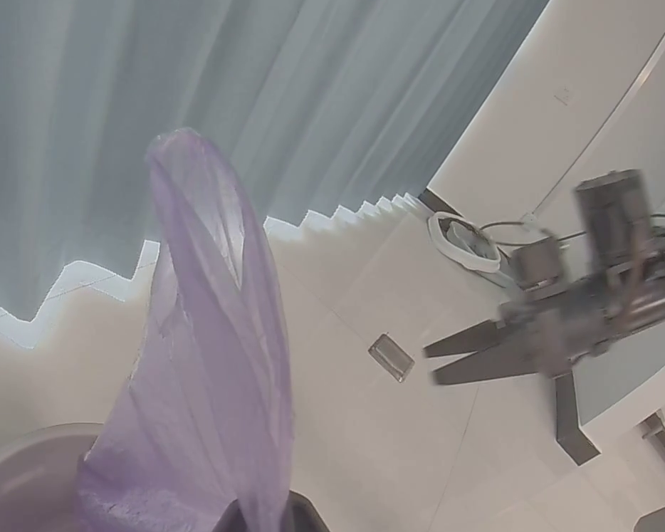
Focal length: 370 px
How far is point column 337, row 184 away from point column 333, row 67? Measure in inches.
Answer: 17.3 in
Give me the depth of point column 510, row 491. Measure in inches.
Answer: 31.7 in
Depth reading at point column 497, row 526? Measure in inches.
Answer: 27.6 in
